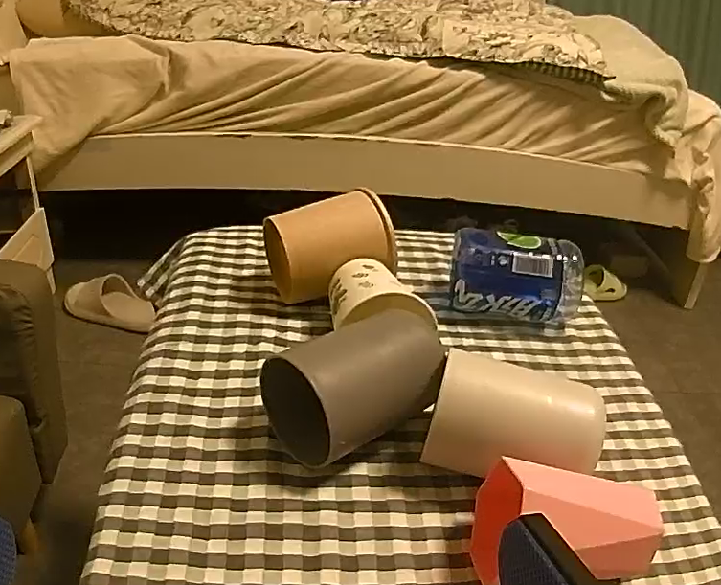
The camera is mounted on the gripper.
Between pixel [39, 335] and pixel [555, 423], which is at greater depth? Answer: pixel [39, 335]
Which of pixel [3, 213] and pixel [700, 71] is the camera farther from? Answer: pixel [700, 71]
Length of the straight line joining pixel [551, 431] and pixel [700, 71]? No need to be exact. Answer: ~332cm
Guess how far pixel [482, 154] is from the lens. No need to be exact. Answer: ~135cm
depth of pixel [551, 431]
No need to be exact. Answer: ~31cm
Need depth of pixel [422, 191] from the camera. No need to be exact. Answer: ~139cm
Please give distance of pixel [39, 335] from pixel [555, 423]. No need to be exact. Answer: ~61cm
